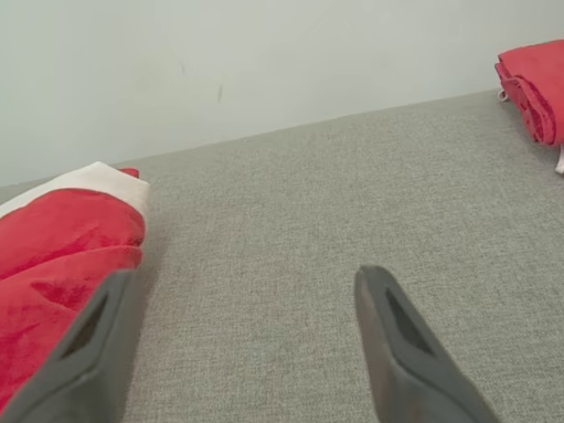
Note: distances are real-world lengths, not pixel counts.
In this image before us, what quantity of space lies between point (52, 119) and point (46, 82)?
1.73 inches

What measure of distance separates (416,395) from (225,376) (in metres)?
0.15

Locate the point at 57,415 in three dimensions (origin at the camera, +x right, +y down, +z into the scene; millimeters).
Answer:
(-31, 28, 72)

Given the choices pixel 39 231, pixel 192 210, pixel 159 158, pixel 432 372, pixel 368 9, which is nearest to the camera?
pixel 432 372

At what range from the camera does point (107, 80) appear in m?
0.64

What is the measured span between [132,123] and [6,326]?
1.573 feet

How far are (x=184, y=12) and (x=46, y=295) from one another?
0.46m

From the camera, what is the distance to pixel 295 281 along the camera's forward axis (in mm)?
263

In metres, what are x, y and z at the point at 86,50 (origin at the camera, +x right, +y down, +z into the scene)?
(-0.220, -0.181, 0.626)

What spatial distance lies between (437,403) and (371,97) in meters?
0.59

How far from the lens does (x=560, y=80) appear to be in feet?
1.09

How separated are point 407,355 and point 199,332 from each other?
0.17m

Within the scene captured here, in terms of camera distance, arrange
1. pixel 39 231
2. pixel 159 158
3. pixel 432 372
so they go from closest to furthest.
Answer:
pixel 432 372 → pixel 39 231 → pixel 159 158

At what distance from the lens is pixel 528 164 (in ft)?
1.05

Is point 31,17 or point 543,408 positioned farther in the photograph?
point 31,17

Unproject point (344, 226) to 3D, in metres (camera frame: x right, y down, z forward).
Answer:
(0.034, 0.009, 0.295)

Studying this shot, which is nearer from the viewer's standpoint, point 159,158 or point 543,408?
point 543,408

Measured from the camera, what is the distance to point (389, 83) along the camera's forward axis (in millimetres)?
631

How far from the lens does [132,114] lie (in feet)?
2.15

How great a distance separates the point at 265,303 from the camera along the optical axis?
0.828ft

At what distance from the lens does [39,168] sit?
0.68 metres

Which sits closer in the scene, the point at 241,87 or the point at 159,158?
the point at 159,158

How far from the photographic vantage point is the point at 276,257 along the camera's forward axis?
0.927ft
